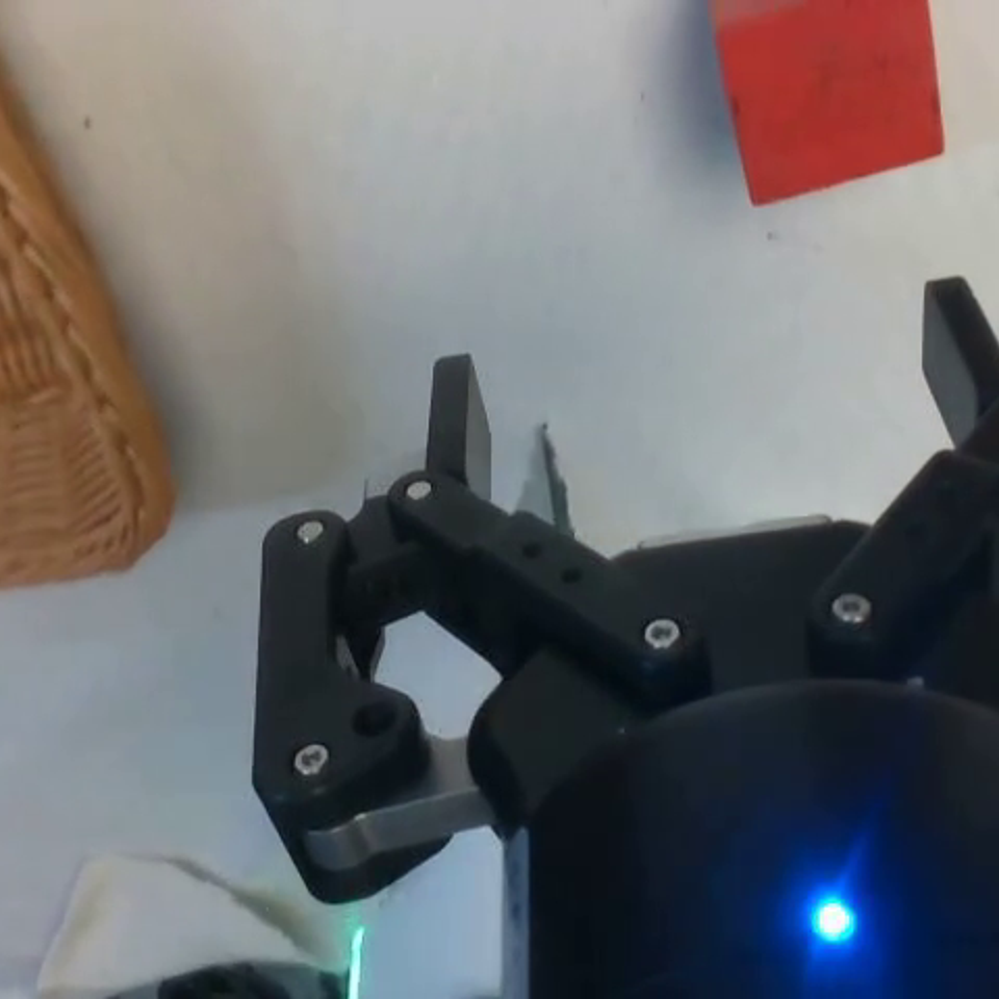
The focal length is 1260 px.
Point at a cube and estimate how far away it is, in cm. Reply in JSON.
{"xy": [831, 88], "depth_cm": 30.9}
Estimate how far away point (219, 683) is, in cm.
52.4
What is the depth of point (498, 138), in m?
0.37
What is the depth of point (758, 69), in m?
0.31
